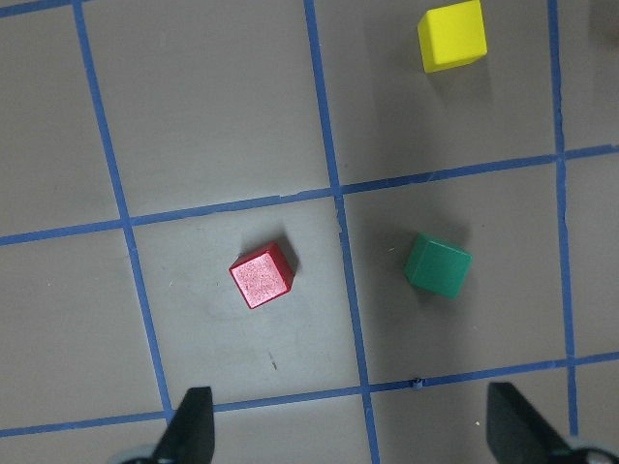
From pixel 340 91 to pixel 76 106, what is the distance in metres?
0.286

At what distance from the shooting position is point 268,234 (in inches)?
19.92

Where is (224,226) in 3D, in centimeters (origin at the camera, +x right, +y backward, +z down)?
(-9.6, -50.6, -0.7)

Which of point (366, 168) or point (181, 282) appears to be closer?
point (366, 168)

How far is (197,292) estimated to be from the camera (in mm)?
521

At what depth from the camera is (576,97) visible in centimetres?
46.6

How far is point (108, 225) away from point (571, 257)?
52.1 cm

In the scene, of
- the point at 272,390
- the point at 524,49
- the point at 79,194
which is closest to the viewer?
the point at 524,49

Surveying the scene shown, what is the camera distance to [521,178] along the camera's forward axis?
48.3 centimetres

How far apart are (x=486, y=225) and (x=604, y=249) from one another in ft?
0.443

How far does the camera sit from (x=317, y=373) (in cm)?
53.4

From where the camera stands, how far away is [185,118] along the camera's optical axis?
48.5 cm

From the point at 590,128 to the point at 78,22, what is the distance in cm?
55.2

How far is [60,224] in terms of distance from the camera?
0.511 metres

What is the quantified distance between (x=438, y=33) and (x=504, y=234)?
0.741ft

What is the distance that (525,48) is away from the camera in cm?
45.9

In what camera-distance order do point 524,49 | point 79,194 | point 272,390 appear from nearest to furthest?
point 524,49 < point 79,194 < point 272,390

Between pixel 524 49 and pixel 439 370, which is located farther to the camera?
pixel 439 370

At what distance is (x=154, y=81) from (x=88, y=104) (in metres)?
0.077

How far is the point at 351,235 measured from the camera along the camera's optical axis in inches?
19.78

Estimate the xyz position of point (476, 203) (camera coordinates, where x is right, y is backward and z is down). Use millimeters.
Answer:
(183, -490, -31)

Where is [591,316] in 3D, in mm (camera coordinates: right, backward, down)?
(323, -509, 97)
